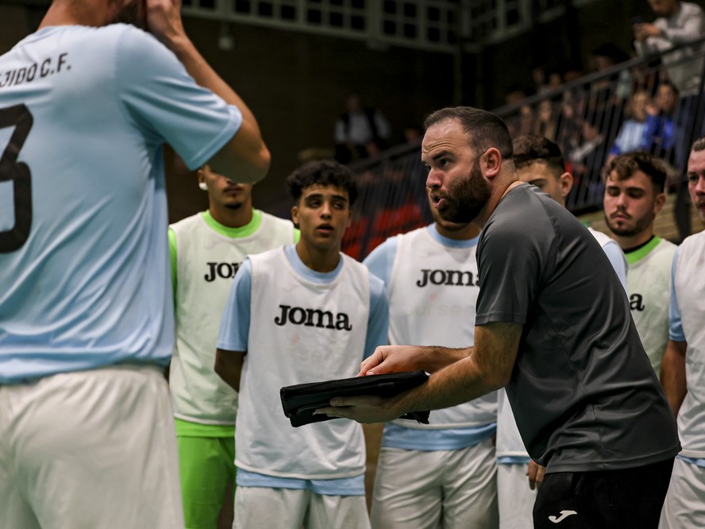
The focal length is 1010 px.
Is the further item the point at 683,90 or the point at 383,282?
the point at 683,90

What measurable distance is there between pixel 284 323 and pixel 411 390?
1725 mm

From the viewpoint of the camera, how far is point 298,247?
515 cm

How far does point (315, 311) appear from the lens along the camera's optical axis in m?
4.96

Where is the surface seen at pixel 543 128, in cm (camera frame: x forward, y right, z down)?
(1157, 218, -155)

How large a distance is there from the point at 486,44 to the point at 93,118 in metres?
15.4

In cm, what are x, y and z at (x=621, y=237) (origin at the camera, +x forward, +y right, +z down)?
(546, 145, -14)

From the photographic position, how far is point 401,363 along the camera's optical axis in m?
3.49

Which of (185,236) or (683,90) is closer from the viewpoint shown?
(185,236)

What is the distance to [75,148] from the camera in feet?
8.02

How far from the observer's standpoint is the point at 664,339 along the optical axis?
5.16 m

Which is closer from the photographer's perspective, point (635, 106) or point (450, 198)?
point (450, 198)

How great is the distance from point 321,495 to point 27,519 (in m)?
2.48

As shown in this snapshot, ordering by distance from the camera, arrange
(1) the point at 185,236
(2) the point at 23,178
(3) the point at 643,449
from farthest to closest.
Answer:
(1) the point at 185,236
(3) the point at 643,449
(2) the point at 23,178

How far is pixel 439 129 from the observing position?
11.6ft

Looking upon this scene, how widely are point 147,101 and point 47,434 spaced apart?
818mm

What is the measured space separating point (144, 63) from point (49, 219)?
44cm

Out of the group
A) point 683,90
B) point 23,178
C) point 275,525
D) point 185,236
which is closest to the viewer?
point 23,178

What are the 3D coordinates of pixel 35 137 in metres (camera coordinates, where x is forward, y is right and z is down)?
(2.46, -0.77, -0.31)

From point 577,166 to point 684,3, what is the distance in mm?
1916

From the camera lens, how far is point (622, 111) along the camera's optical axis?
10.8m

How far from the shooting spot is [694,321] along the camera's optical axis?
4.71 meters

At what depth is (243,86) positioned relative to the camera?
52.6 feet
